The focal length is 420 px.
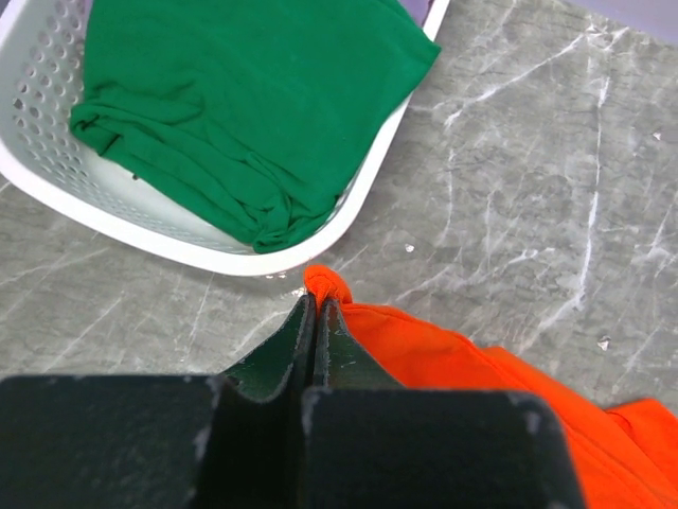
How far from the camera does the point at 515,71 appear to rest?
1.194ft

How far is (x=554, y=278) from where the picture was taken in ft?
1.110

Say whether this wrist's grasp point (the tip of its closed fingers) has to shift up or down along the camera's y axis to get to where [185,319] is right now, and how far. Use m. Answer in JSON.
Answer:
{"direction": "down", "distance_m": 0.029}

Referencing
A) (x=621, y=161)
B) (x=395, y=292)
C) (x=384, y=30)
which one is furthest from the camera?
(x=621, y=161)

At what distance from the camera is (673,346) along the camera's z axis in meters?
0.338

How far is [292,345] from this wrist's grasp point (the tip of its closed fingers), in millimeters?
52

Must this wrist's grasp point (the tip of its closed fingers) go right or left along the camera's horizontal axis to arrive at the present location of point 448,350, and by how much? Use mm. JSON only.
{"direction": "right", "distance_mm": 85}

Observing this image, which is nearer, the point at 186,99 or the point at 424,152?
the point at 186,99

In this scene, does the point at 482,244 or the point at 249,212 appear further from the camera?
the point at 482,244

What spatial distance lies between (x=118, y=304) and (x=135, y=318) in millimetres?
17

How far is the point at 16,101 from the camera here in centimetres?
25.9

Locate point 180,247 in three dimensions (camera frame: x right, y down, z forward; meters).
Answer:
(-0.088, -0.005, 0.231)

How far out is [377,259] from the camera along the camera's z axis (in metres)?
0.329

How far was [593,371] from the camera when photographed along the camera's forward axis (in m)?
0.329

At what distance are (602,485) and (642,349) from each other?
0.113 meters

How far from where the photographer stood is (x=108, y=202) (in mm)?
281

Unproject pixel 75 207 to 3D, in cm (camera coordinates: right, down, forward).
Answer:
(-14.7, -2.8, 23.0)

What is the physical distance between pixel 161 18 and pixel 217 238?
0.485 feet

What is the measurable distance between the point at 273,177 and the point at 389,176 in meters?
0.102

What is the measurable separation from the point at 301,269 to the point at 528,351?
19.1 cm

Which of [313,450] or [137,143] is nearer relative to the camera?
[313,450]

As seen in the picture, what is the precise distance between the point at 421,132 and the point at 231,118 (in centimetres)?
15.6

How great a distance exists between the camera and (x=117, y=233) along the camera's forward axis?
0.230 meters

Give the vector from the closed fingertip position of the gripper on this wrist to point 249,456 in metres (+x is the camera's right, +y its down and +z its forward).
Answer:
(-0.005, 0.007, -0.099)

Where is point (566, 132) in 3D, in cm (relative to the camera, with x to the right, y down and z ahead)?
(20.0, -10.9, 35.9)

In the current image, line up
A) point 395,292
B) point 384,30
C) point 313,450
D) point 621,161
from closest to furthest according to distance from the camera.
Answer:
1. point 313,450
2. point 384,30
3. point 395,292
4. point 621,161

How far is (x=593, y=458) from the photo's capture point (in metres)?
0.298
